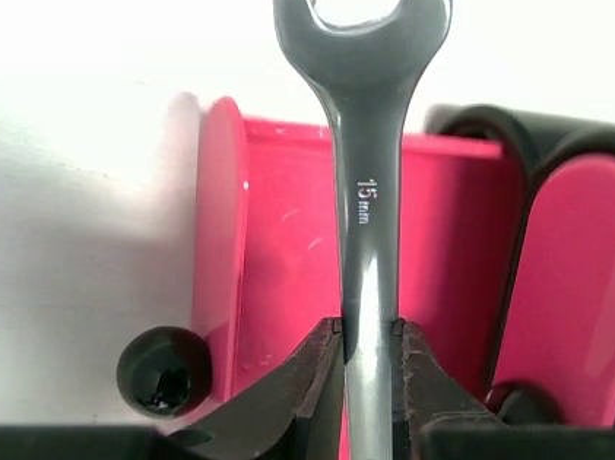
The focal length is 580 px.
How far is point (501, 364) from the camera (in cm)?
21.5
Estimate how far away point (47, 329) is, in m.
0.18
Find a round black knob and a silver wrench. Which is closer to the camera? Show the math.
Round black knob: at (162, 370), depth ~ 17.9 cm
Silver wrench: at (364, 70), depth ~ 10.3 cm
Depths: 10.3 < 17.9
Closer to the camera: silver wrench
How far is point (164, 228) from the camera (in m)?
0.20
